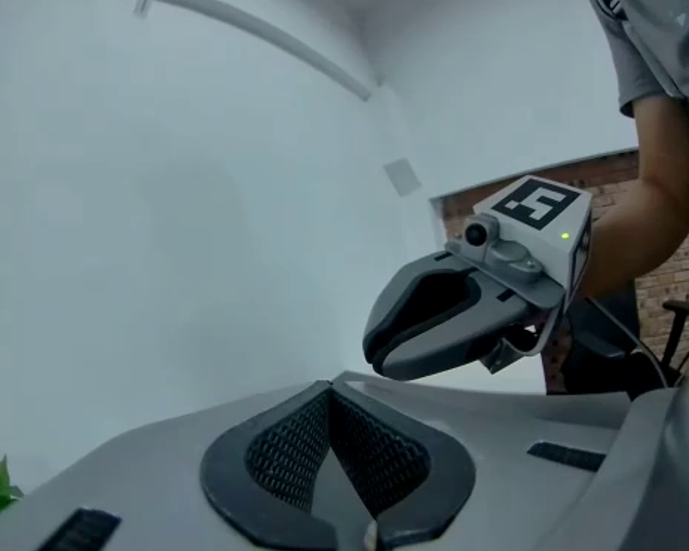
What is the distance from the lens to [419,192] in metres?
1.222

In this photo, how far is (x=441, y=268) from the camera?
16.9cm

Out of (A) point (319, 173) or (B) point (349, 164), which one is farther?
(B) point (349, 164)

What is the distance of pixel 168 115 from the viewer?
14.92 inches

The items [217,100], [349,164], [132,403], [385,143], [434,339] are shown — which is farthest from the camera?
[385,143]

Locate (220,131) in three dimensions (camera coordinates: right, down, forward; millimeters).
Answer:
(-326, -389, 488)

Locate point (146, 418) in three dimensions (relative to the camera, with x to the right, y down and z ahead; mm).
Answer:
(-389, 289, 307)

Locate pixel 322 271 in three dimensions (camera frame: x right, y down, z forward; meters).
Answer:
(-0.070, -0.015, 0.729)

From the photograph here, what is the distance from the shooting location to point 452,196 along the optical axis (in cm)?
128.2

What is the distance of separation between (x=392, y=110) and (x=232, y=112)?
1070 mm

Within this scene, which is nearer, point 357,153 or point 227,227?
point 227,227

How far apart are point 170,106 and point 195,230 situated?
0.337 metres

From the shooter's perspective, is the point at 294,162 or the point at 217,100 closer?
the point at 217,100

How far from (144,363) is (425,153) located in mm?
1501

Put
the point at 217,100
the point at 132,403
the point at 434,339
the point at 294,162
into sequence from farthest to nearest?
the point at 294,162 > the point at 217,100 > the point at 132,403 > the point at 434,339

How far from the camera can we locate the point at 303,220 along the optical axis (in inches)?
27.21

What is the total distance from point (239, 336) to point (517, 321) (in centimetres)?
52.9

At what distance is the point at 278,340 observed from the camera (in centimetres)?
57.5

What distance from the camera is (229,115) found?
1.662 ft

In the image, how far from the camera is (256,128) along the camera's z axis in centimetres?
57.5

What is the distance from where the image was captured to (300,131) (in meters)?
0.719

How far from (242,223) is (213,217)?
7.8cm

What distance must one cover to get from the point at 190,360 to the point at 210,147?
51.5 cm
